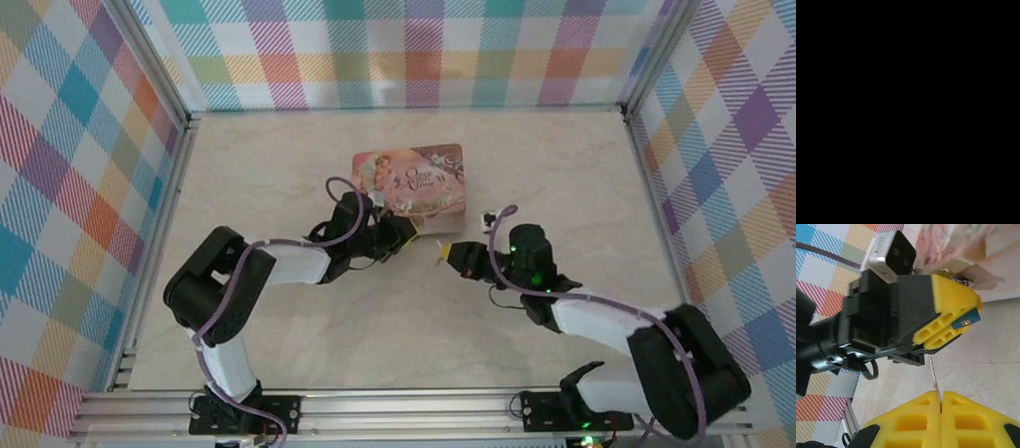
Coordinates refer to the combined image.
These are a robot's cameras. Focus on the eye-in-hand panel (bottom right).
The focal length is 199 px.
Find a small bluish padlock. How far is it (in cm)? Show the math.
Location: (975, 314)
Endpoints: (951, 326), (978, 313)
Apparent size = √((978 - 951)² + (326 - 313)²) = 30 px
Real size ≈ 2.4 cm
Depth = focal length · real size / apparent size = 199 · 2.4 / 30 = 15.9 cm
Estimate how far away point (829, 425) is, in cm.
68.4
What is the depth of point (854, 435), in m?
0.54
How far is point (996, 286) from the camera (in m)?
0.17
